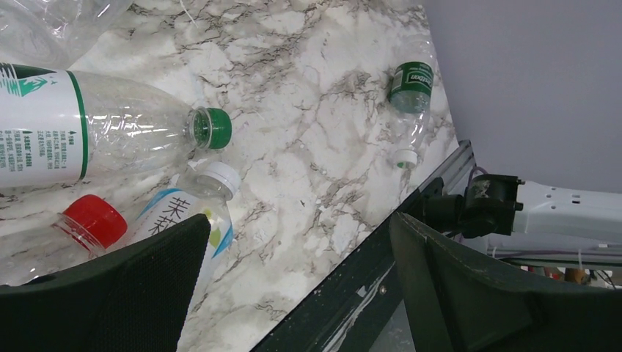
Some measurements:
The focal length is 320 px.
- the red cap offset left or right of the jaws: left 4.7 inches
- remaining end effector advance to the red cap: 0.8 inches
